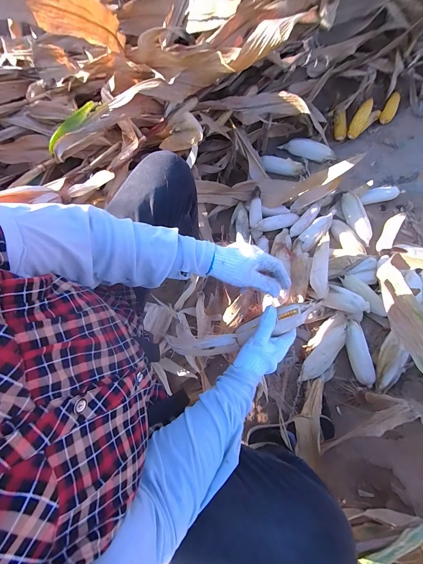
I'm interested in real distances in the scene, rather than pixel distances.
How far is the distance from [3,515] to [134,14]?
48.10 inches

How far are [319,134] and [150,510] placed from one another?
4.211ft

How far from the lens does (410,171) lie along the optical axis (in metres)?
1.070

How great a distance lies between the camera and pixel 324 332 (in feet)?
2.793

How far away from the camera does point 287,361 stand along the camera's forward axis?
86.5cm

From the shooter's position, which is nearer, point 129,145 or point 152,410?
point 152,410

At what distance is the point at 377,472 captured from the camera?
677mm

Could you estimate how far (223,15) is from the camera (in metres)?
0.798

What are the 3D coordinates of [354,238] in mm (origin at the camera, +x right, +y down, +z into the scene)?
(517, -159, 942)

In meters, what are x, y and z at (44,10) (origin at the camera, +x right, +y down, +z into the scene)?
(-0.303, -0.493, 0.472)

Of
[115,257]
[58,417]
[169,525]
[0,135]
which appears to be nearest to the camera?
[58,417]

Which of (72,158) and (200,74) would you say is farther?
(72,158)

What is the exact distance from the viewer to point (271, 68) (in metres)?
0.950

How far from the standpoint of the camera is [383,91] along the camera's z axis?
1159 millimetres

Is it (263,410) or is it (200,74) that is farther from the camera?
(263,410)

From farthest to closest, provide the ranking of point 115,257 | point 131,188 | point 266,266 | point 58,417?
point 131,188, point 266,266, point 115,257, point 58,417

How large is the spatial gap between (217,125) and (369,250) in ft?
2.263

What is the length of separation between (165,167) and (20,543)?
20.41 inches

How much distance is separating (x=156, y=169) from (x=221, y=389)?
1.379 feet

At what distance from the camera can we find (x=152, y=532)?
26.8 centimetres

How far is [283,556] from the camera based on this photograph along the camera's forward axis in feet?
0.976

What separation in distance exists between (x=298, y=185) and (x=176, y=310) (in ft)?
2.070

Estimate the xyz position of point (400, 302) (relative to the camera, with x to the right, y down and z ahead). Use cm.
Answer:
(45.8, 4.9, 63.2)
